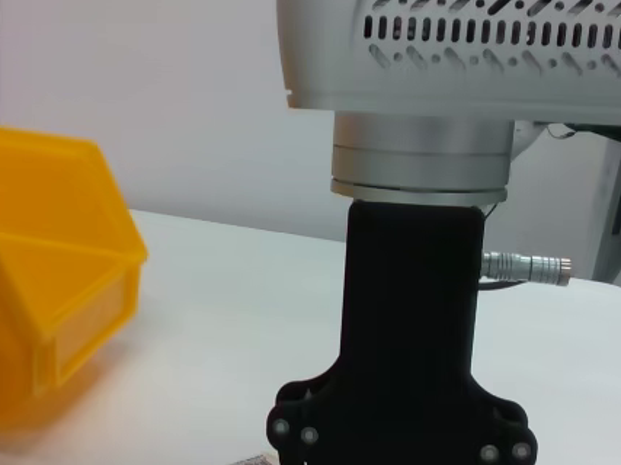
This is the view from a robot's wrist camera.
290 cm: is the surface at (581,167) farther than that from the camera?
no
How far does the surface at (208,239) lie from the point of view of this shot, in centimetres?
The surface at (208,239) is at a depth of 77.0 cm.
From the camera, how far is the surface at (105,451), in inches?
The distance from the camera to the surface at (105,451) is 16.1 in.
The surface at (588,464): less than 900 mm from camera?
yes
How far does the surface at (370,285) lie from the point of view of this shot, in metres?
The surface at (370,285) is at a depth of 0.255 m.
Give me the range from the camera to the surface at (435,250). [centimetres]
The camera sees the surface at (435,250) at a depth of 24.9 cm.
